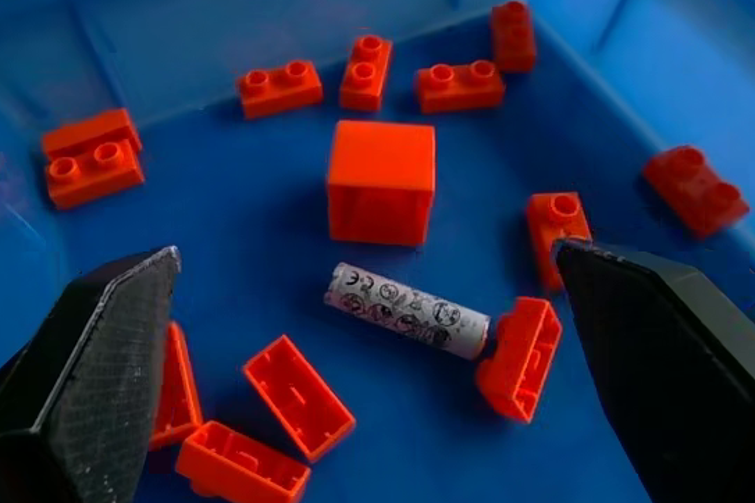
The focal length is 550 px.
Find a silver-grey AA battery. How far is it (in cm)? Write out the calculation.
Position in the image: (371, 298)
Opposite edges: (331, 283), (484, 340)
Size in the image = sqrt((484 - 331)^2 + (340 - 283)^2) = 163 px
Physical size: about 4.7 cm
Distance from the camera = focal length * physical size / size in the image = 550 * 4.7 / 163 = 15.9 cm
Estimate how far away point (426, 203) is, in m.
0.167
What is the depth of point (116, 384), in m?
0.071
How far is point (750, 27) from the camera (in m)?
0.158
